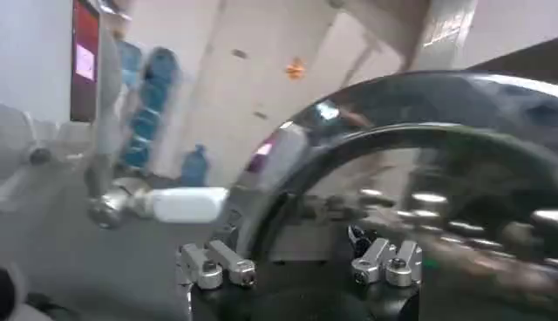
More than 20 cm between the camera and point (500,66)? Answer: Yes.
